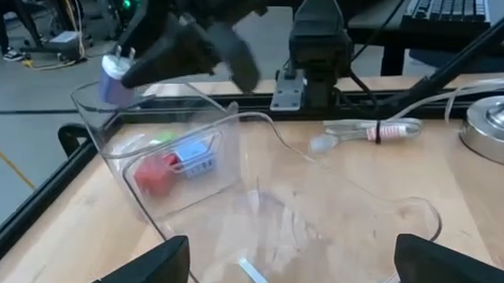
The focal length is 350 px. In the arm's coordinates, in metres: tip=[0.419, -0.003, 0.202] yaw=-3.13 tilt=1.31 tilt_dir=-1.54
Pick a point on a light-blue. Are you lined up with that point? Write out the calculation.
Light-blue: at (194, 157)
Going straight down, the gripper lands: below the image
Offset right in the image ≈ -0.105 m
Offset up in the image ≈ 0.300 m
Image right, in the arm's axes = (cos(yaw), sin(yaw)) = (cos(-3.13), sin(-3.13)) = (-1.000, -0.012)
Image up, in the arm's axes = (-sin(yaw), cos(yaw)) = (0.012, -1.000)
Move = offset right × image right + offset up × image up = -0.105 × (-1.000, -0.012) + 0.300 × (0.012, -1.000) = (0.109, -0.299) m
Goal = tip + move = (0.419, -0.003) + (0.109, -0.299) = (0.528, -0.302) m
Length of the move = √(0.109² + (-0.299)²) = 0.318 m
Lined up (within 0.02 m)? 0.318 ≥ 0.02, so no
